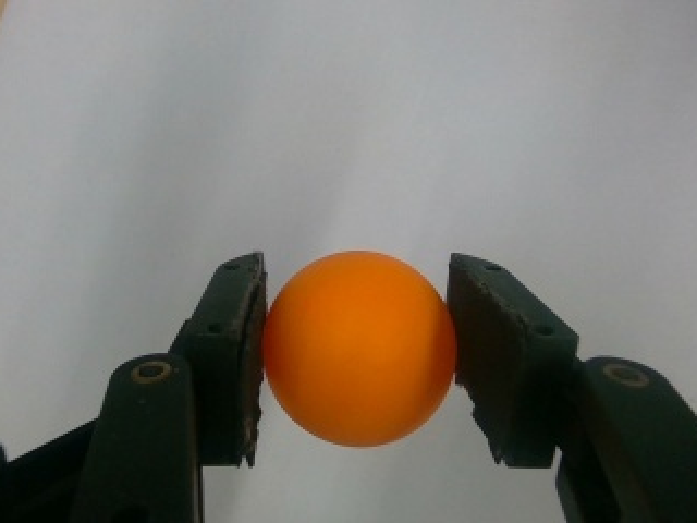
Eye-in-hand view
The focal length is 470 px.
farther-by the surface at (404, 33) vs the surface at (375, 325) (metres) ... 0.16
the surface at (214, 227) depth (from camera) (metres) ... 0.23
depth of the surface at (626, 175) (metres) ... 0.23
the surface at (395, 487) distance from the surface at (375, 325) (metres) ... 0.17
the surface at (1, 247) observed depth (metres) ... 0.23
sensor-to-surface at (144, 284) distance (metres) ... 0.23
